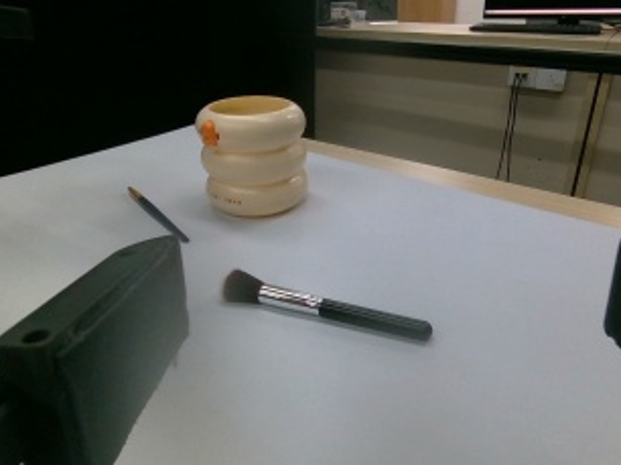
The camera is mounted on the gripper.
Query: How far should the jaws open to grab the cup at (x=254, y=155)? (Unit: metres)
Result: 0.096
Query: How far off is the makeup brush at (x=327, y=307) from whoever took this picture? (Unit: metres)
Result: 0.290
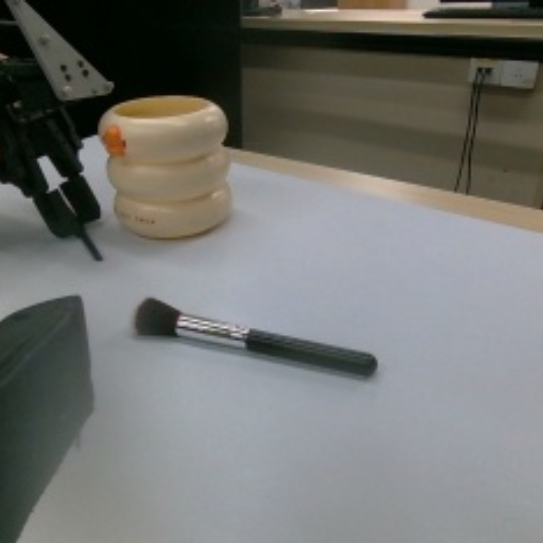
Query: How far should the jaws open to grab the cream ribbed holder at (x=166, y=168)? (Unit: metres)
Result: 0.096
Query: How far off is the cream ribbed holder at (x=166, y=168) from whoever took this picture? (Unit: metres)
Result: 0.386
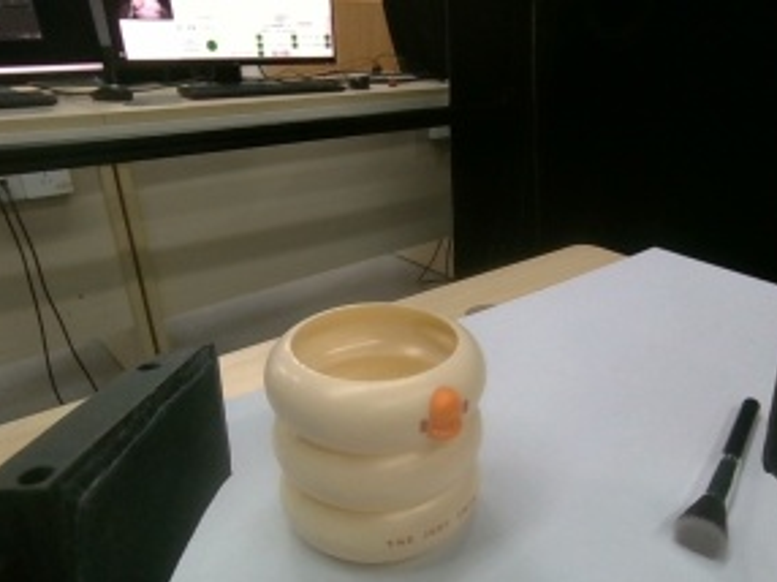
Query: How far off is the cup at (x=378, y=431) from whoever took this picture? (Unit: metres)
Result: 0.240
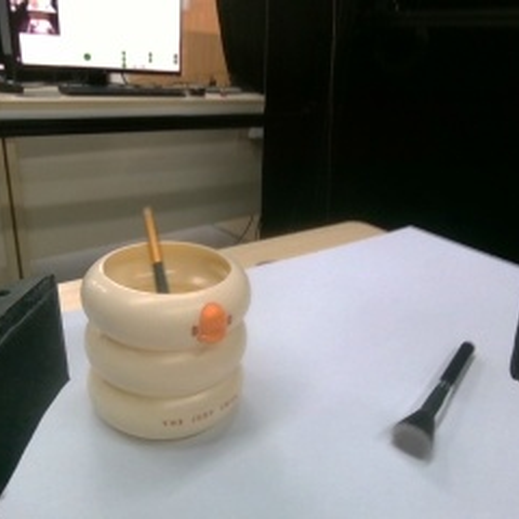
Query: How far off is the holder at (x=167, y=336) from whoever took this picture? (Unit: metres)
Result: 0.251
